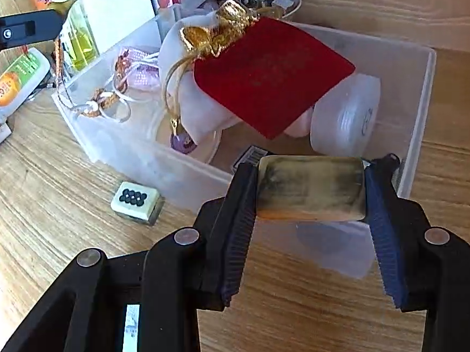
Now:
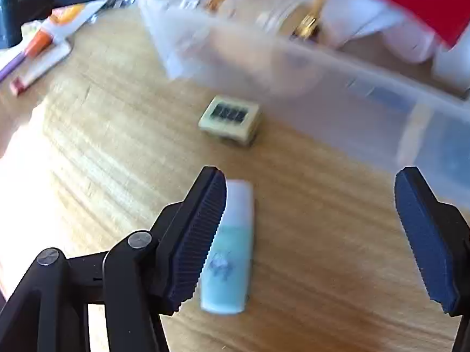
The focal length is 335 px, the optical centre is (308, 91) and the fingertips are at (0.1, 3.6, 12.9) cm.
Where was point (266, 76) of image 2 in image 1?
[154, 168]
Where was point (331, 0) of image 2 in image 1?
[189, 104]
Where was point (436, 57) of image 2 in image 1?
[310, 135]
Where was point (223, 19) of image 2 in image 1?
[117, 120]
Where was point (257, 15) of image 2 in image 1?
[144, 114]
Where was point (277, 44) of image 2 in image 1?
[155, 145]
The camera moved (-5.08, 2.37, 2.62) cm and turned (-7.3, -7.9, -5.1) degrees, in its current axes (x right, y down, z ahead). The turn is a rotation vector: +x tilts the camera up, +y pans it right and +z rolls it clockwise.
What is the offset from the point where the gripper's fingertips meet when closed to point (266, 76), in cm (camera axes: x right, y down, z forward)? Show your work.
Same point in image 1: (154, 168)
Lens distortion: too large to triangulate
Depth ≈ 18.4 cm
Right of the camera = (x - centre x) * depth / focal length = (266 - 308) * 18.4 / 335 = -2.3 cm
Down from the camera = (y - centre y) * depth / focal length = (76 - 91) * 18.4 / 335 = -0.8 cm
From the fingertips = (right, down, depth) - fingertips = (-2.3, -0.8, 18.4) - (0.1, 3.6, 12.9) = (-2.4, -4.4, 5.5) cm
Is that point where the fingertips would close? no
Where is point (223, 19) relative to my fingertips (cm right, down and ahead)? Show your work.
Same point in image 1: (117, 120)
Lens distortion: too large to triangulate
Depth ≈ 17.1 cm
Right of the camera ≈ -4.5 cm
Down from the camera ≈ -3.9 cm
From the fingertips = (right, down, depth) - fingertips = (-4.5, -3.9, 17.1) - (0.1, 3.6, 12.9) = (-4.6, -7.5, 4.2) cm
Is that point where the fingertips would close? no
